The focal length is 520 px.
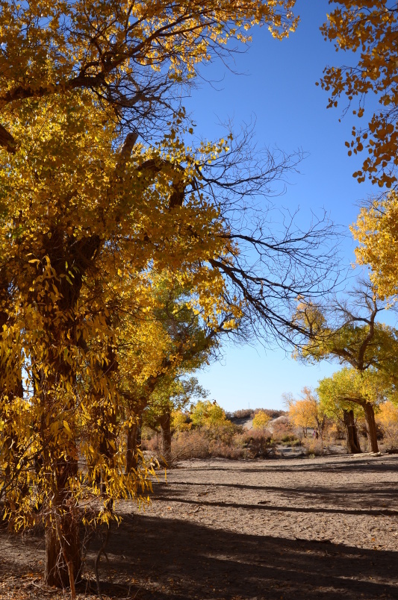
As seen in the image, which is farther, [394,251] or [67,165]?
[394,251]

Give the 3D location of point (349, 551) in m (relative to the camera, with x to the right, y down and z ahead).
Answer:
(2.10, 3.51, 7.20)

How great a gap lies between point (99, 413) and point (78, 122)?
351 centimetres

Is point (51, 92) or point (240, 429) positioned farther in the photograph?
point (240, 429)

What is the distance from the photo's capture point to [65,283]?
6.15 m

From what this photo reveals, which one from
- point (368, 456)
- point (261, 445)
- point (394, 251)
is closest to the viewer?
point (394, 251)

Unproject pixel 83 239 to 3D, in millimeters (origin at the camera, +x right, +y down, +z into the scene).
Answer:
(-1406, -729, 6304)

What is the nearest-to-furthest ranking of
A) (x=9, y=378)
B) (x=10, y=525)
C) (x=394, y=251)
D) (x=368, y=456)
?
(x=9, y=378) → (x=10, y=525) → (x=394, y=251) → (x=368, y=456)

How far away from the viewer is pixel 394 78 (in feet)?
14.6

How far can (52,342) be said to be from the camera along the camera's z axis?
198 inches

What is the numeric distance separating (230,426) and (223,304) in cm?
2697

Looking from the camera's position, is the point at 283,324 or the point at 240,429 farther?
the point at 240,429

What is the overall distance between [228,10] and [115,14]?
150 centimetres

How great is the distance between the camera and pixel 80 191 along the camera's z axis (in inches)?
239

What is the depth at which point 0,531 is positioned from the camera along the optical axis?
9547mm

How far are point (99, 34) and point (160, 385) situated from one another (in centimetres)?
1084

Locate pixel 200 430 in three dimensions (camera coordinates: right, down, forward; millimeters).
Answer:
(87, 7835, 30890)

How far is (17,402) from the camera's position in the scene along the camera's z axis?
4.40 metres

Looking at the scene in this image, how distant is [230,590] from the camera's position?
585cm

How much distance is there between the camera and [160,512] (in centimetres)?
1075

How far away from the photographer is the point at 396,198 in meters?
8.68

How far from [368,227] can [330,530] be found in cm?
644

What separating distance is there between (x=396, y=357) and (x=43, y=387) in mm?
20353
